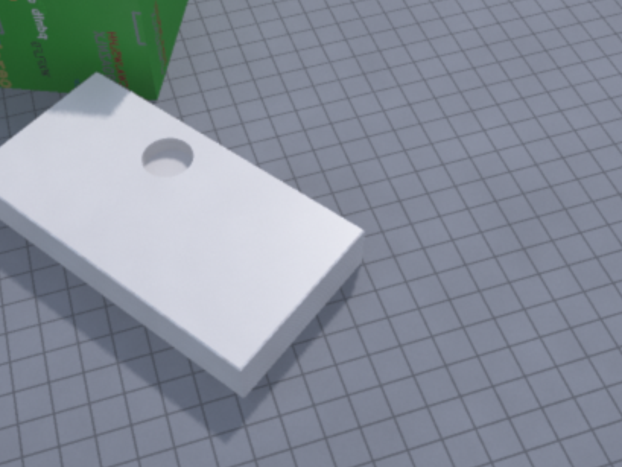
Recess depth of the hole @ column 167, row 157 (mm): 6
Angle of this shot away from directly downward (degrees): 36
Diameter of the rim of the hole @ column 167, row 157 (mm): 17
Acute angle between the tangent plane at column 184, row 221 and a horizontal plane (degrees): 0
